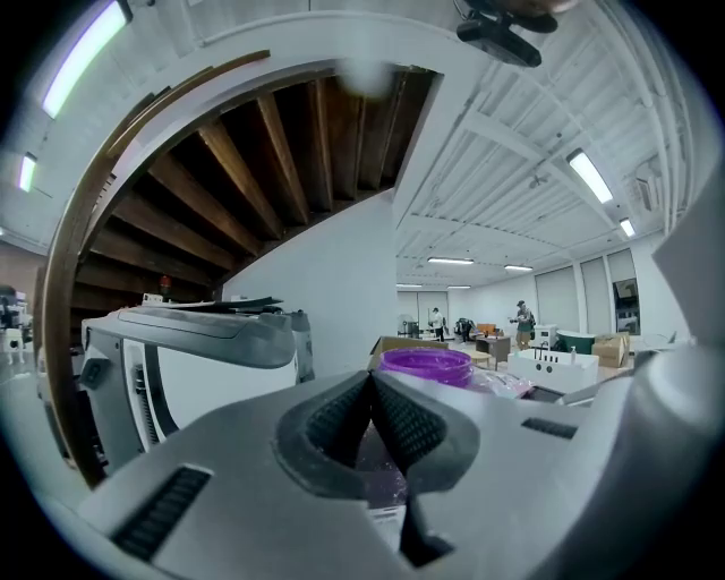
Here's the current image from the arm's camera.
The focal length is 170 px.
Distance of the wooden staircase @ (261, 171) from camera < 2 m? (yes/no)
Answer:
yes
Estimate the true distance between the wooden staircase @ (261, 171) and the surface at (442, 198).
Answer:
Estimated: 216.7 cm.
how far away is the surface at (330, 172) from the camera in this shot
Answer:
It's about 118.6 cm away.
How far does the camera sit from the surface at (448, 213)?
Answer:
Around 242.3 cm.
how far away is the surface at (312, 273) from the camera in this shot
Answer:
I'd say 155.8 cm.
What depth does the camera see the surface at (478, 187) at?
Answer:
The camera is 176.7 cm from the surface at (478, 187).
